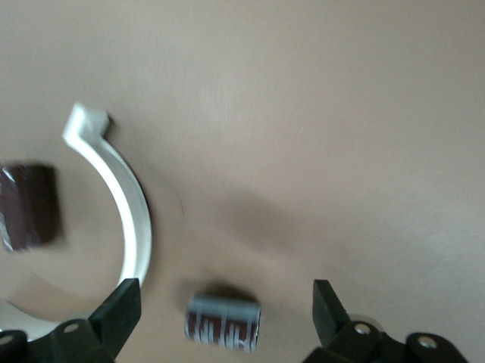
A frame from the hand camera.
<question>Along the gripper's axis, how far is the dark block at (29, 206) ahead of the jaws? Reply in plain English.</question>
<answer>Along the tool axis, the dark block at (29, 206) sits beyond the tool tip by 0.04 m.</answer>
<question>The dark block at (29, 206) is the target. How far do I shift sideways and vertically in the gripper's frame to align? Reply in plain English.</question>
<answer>To line the gripper up with the dark block at (29, 206) in its own frame, it should move 0.14 m left and 0.04 m up.</answer>
